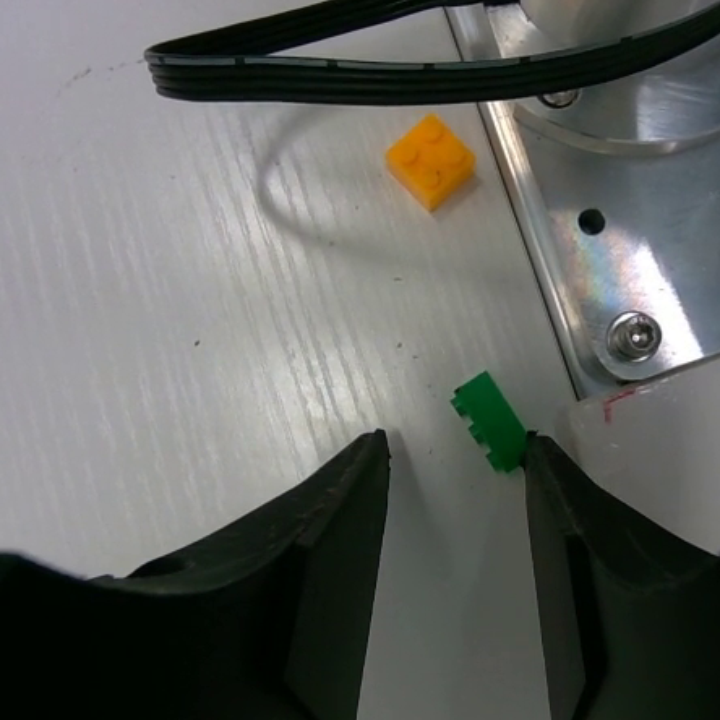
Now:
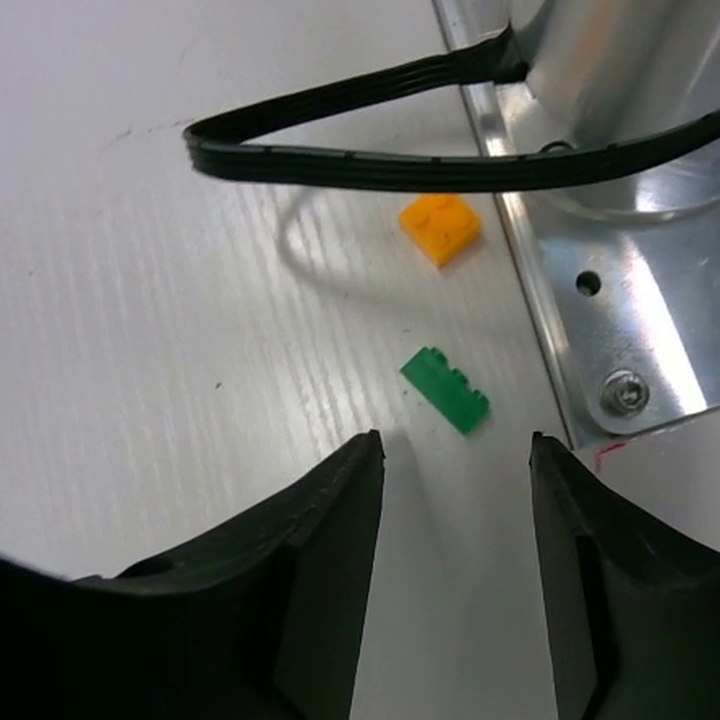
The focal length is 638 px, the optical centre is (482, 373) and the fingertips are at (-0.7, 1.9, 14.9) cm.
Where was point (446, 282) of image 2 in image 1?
[439, 227]
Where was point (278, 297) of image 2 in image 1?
[258, 247]
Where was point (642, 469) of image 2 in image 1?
[654, 421]
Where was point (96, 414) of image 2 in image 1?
[65, 378]
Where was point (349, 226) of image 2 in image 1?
[332, 168]
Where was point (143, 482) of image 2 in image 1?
[119, 449]
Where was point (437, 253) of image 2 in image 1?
[428, 194]
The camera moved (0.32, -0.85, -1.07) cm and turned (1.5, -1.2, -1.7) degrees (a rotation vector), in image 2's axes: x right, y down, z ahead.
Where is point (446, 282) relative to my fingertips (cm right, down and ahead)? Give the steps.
Same point in image 1: (439, 227)
Lens distortion: small
With the camera's turn undone = (439, 227) rotated by (-1.5, 1.2, 1.7) degrees = (457, 244)
Parallax in y = 244 - 282 = -38 px
Pixels from centre = 244 - 373 = -129 px
Depth = (focal length * move down - pixels from centre * move ahead) / parallax = (638 * (-0.85) - (-129) * (-1.07)) / (-38) = (-542.3 - 138.03) / (-38) = -680.33 / (-38) = 17.9 cm
Right of the camera = (x - centre x) * depth / focal length = (446 - 482) * 17.9 / 638 = -1.0 cm
Down from the camera = (y - centre y) * depth / focal length = (282 - 373) * 17.9 / 638 = -2.6 cm
From the fingertips = (right, down, depth) - fingertips = (-1.0, -2.6, 17.9) - (-0.7, 1.9, 14.9) = (-0.3, -4.5, 3.0) cm
Would closing now pinch that exact spot? no
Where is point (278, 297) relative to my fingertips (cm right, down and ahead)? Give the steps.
Same point in image 1: (258, 247)
Lens distortion: small
With the camera's turn undone = (258, 247) rotated by (-1.5, 1.2, 1.7) degrees = (277, 259)
Parallax in y = 259 - 297 = -38 px
Pixels from centre = 259 - 373 = -114 px
Depth = (focal length * move down - pixels from centre * move ahead) / parallax = (638 * (-0.85) - (-114) * (-1.07)) / (-38) = (-542.3 - 121.98) / (-38) = -664.28 / (-38) = 17.5 cm
Right of the camera = (x - centre x) * depth / focal length = (278 - 482) * 17.5 / 638 = -5.6 cm
Down from the camera = (y - centre y) * depth / focal length = (297 - 373) * 17.5 / 638 = -2.1 cm
From the fingertips = (right, down, depth) - fingertips = (-5.6, -2.1, 17.5) - (-0.7, 1.9, 14.9) = (-4.9, -4.0, 2.6) cm
Would closing now pinch that exact spot? no
